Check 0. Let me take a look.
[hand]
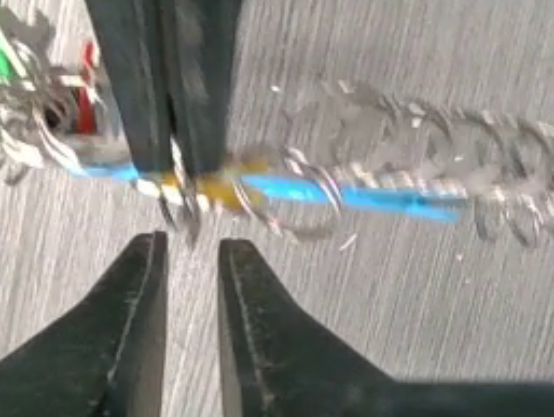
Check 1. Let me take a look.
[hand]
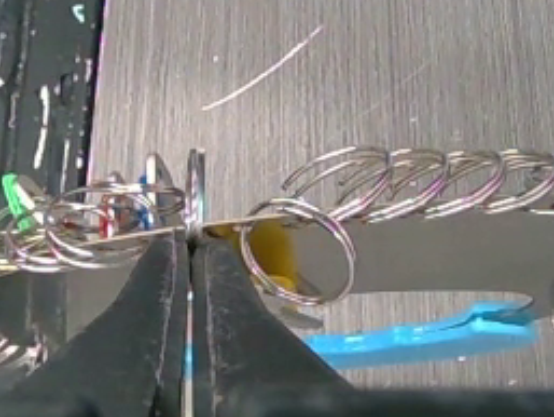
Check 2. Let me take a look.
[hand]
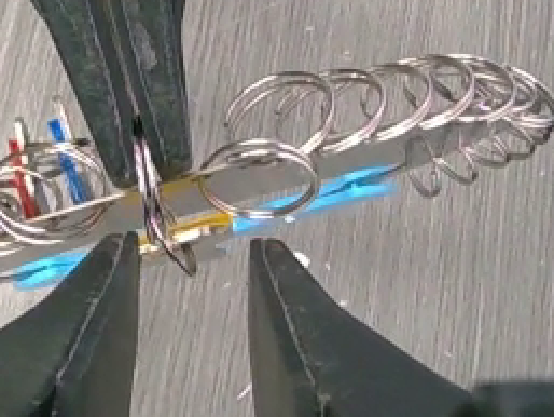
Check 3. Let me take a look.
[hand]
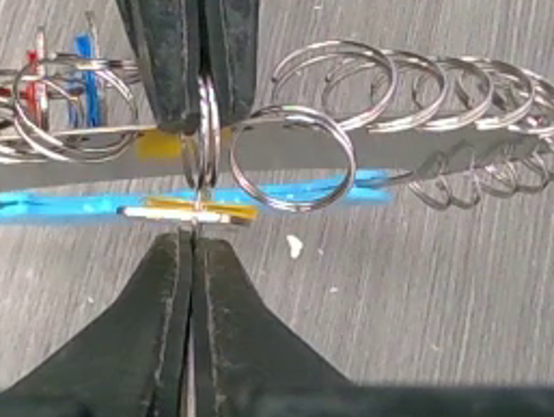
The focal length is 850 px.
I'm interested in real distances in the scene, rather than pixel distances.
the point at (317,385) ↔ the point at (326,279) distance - 317 mm
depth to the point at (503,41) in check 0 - 374 mm
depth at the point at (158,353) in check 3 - 92 mm
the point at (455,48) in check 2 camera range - 437 mm
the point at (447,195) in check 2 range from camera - 426 mm
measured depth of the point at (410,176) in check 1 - 160 mm
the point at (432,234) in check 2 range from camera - 422 mm
